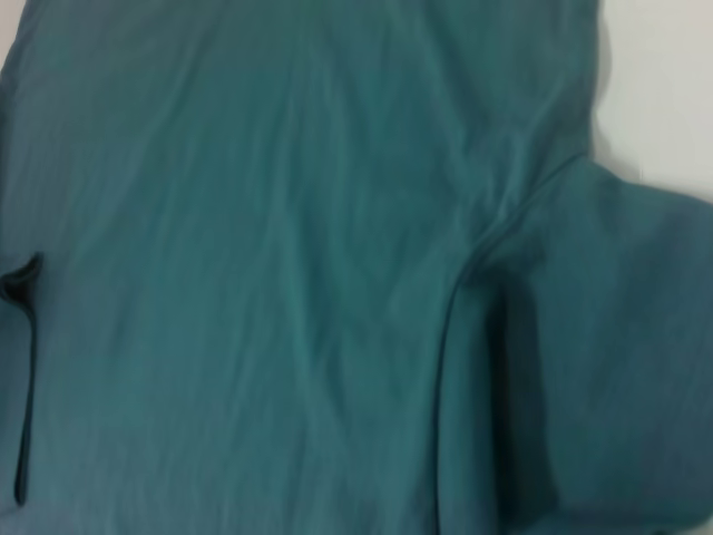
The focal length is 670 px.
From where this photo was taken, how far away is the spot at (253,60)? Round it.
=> The spot at (253,60) has a depth from the camera of 16 inches.
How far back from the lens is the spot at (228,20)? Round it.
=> The image puts the spot at (228,20) at a depth of 17 inches.
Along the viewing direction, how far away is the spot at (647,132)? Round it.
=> From the viewpoint of this photo, the spot at (647,132) is 10 inches away.
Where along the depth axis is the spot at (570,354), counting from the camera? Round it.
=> From the viewpoint of this photo, the spot at (570,354) is 9 inches away.
